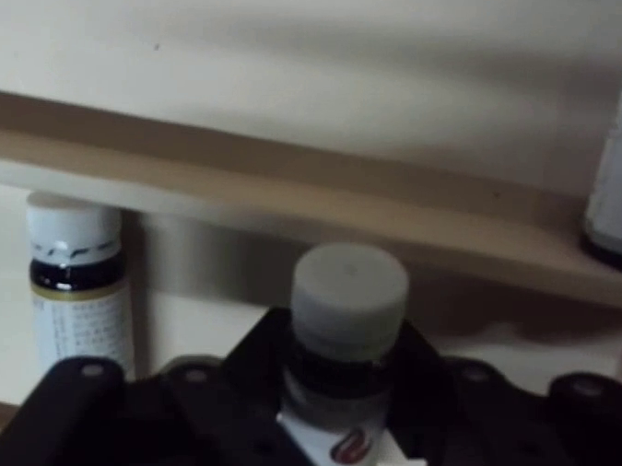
1. From this vantage point, how far off is the pale cap at pixel (347, 302) in cm?
12.7
2. The point at (129, 302) is how far from the camera in cm?
16.4
3. How far does the camera sit from the point at (472, 259) in cm?
14.5
4. i need the depth for the point at (469, 14)
Give it in cm.
14.7
